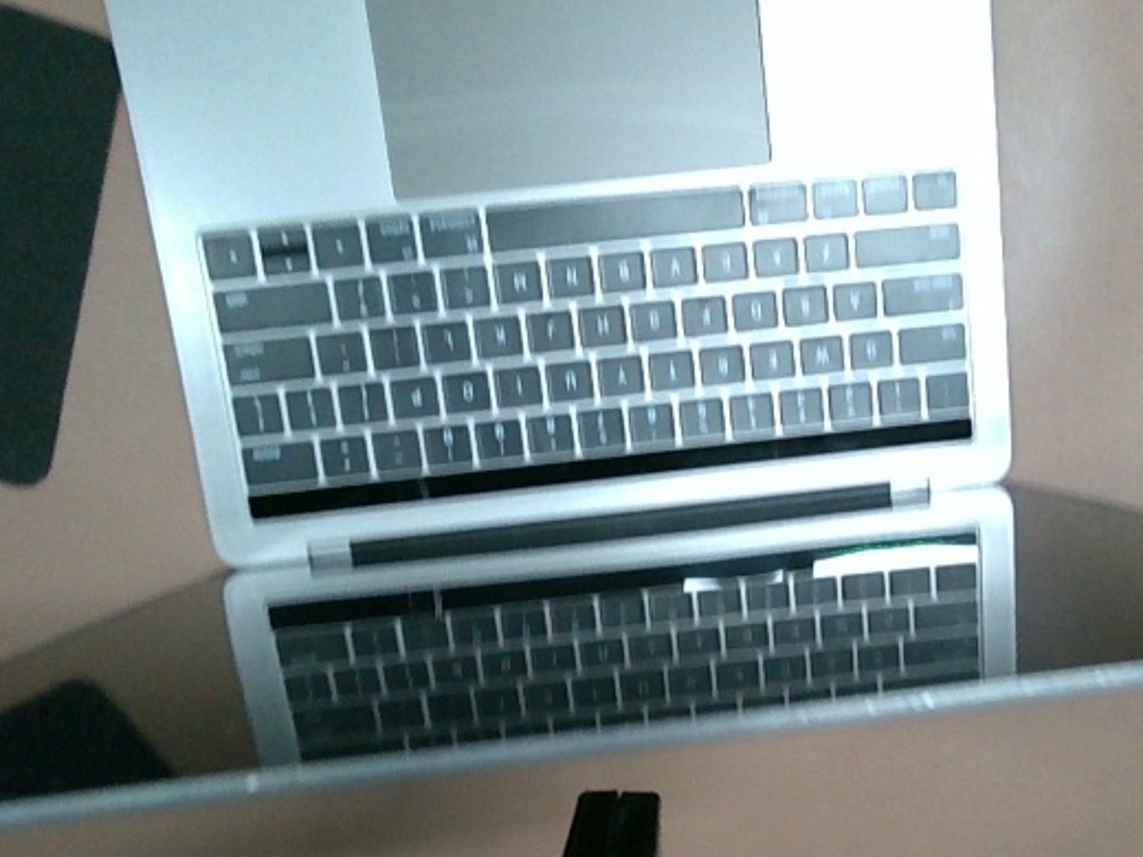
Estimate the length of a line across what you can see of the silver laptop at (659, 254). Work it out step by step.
True span ≈ 30.0 cm
Edges: (163, 278), (998, 239)
Span in pixels = √((998 - 163)² + (278 - 239)²) = 836 px
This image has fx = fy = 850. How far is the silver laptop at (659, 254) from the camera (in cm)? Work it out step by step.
Depth = focal length × true span / span in pixels = 850 × 30.0 / 836 = 30.5 cm
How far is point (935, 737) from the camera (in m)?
0.348
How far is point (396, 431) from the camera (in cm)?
30.9
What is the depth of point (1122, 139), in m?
0.318
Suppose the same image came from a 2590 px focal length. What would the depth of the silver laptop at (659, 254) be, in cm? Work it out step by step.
Depth = focal length × true span / span in pixels = 2590 × 30.0 / 836 = 92.9 cm
